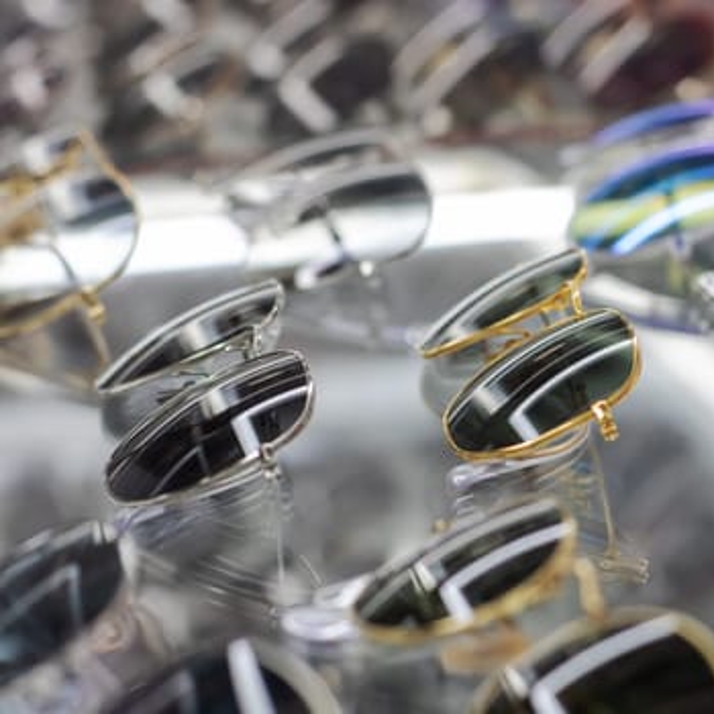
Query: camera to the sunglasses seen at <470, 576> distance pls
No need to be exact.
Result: Estimated at 17in.
